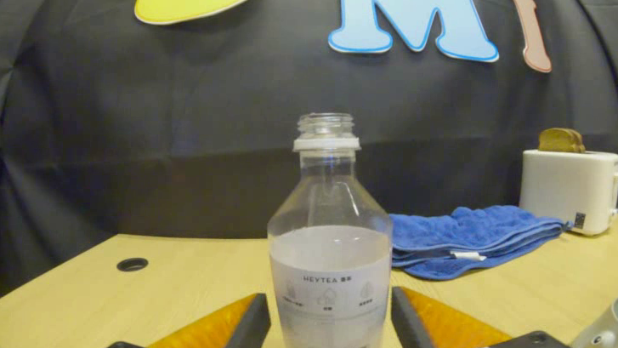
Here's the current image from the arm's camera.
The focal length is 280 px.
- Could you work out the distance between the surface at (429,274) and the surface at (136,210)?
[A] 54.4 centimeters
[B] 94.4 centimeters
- [A]
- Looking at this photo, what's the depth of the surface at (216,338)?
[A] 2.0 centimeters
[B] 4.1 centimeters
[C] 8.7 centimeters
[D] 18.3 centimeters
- [C]
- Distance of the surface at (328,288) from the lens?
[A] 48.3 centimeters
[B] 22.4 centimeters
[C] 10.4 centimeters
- [C]
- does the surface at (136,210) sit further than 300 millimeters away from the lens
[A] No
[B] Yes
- [B]
